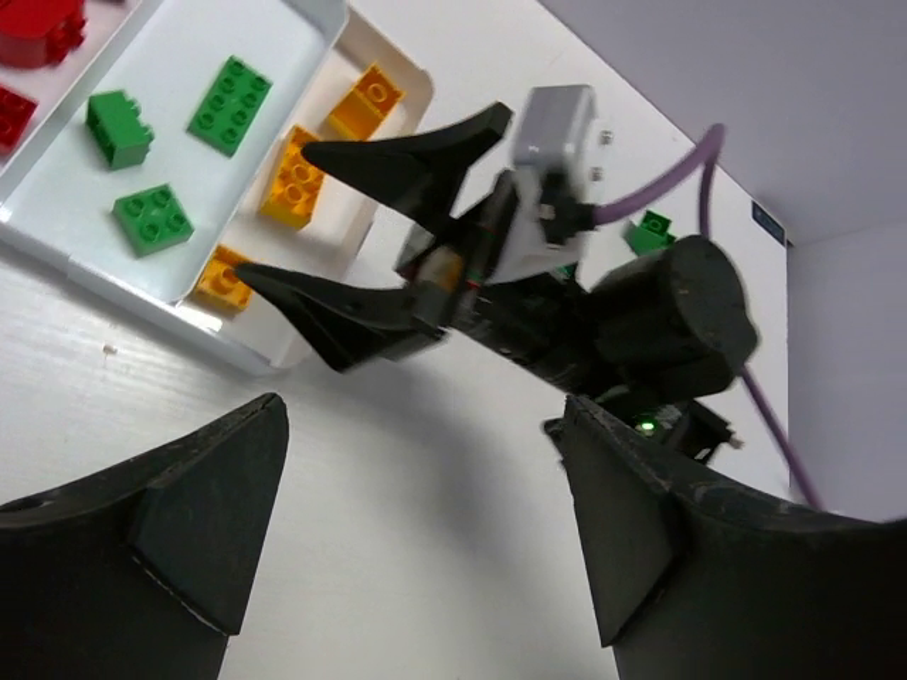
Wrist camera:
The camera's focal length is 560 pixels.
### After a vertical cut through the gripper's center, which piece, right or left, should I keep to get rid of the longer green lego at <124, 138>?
right

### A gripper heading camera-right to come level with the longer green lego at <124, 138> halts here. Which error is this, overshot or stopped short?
overshot

